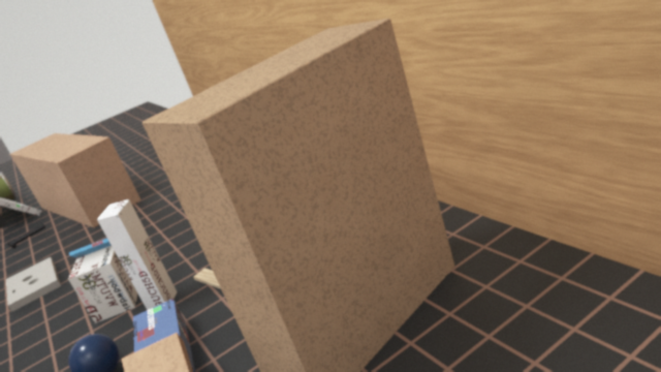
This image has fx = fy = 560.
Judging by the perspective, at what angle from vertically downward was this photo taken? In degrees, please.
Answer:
66
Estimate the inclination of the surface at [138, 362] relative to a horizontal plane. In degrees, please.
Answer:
26
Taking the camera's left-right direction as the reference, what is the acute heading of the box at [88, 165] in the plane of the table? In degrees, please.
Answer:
44
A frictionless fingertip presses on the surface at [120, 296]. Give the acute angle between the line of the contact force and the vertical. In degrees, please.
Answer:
90
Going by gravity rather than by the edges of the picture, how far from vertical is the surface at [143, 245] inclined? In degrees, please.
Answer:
0
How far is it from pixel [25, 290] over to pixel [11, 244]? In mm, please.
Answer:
232
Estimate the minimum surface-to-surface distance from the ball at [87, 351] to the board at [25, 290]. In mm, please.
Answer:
232
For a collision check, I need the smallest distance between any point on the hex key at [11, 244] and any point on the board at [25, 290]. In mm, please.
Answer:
151
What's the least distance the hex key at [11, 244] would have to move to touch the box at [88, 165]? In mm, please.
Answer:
35
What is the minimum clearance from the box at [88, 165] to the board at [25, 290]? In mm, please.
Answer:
93
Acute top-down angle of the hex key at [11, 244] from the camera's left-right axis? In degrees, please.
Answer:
46
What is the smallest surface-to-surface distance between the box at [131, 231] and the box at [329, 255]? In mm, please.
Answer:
189
